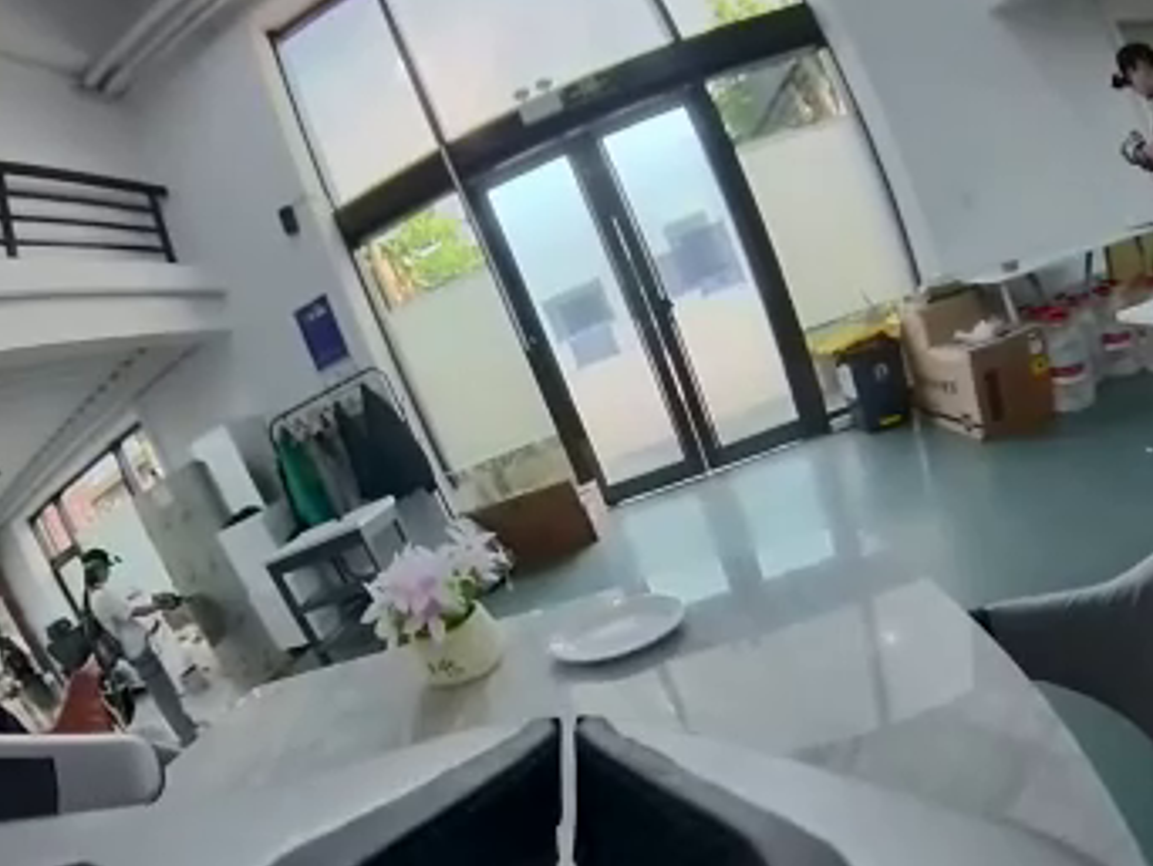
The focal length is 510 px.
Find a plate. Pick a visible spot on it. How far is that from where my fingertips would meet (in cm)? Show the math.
Where the fingertips would meet: pixel (543, 709), depth: about 10.7 cm
Plate: pixel (615, 631), depth: about 62.7 cm
Ahead = object depth - fingertip depth = 62.7 - 10.7 = 52.0 cm
Right of the fingertips: about 5.8 cm
Down from the fingertips: about 15.2 cm
Distance = sqrt(ahead^2 + right^2 + down^2) = sqrt(52.0^2 + 5.8^2 + 15.2^2) = 54.5 cm
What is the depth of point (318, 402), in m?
3.03
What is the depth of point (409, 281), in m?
3.25
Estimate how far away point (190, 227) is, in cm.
293.3
